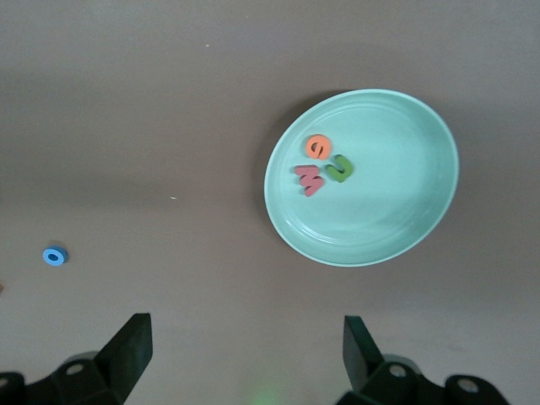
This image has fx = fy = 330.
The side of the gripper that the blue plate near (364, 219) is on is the right.
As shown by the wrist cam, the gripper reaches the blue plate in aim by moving up.
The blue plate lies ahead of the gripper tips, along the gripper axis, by two hundred seventeen millimetres.
